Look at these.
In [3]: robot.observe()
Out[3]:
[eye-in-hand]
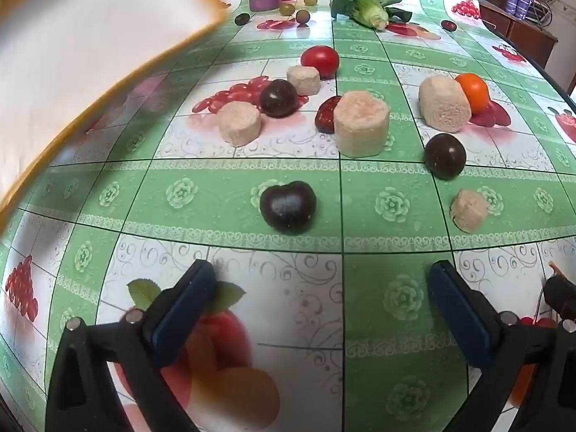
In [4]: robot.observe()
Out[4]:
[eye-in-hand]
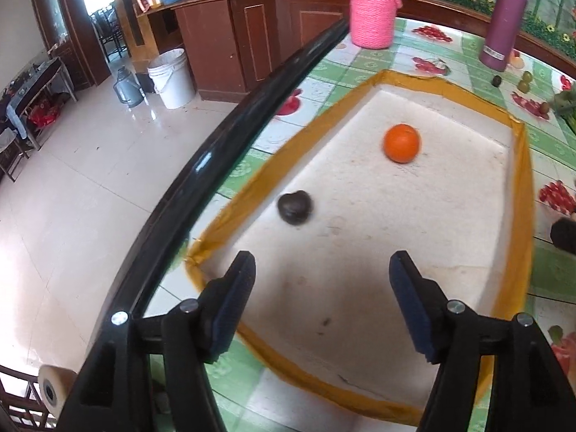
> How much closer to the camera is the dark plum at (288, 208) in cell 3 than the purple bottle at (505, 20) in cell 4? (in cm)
18.7 centimetres
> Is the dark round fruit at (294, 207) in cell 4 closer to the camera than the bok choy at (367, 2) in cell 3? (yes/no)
Yes
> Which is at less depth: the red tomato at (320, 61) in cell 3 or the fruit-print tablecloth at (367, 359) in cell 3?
The fruit-print tablecloth
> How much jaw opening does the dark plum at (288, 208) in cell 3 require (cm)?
2.7 centimetres
